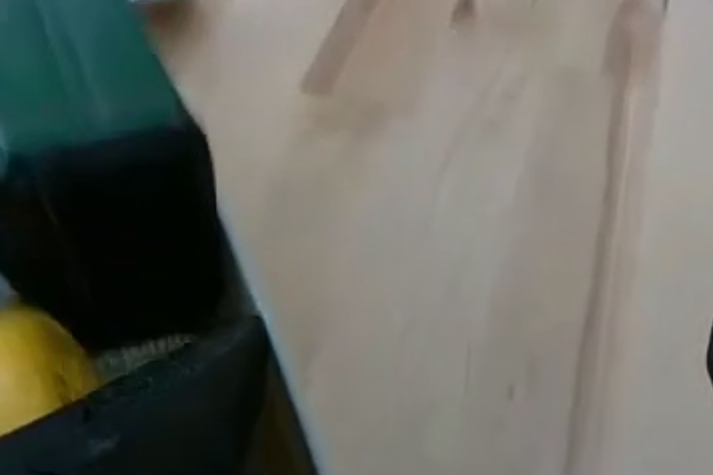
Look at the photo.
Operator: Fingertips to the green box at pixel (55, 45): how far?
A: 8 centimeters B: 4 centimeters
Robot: A
